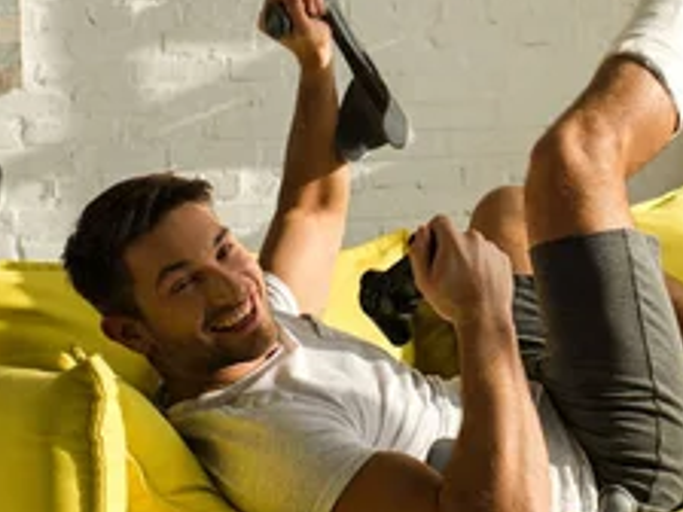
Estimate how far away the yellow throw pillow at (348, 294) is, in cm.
297.5
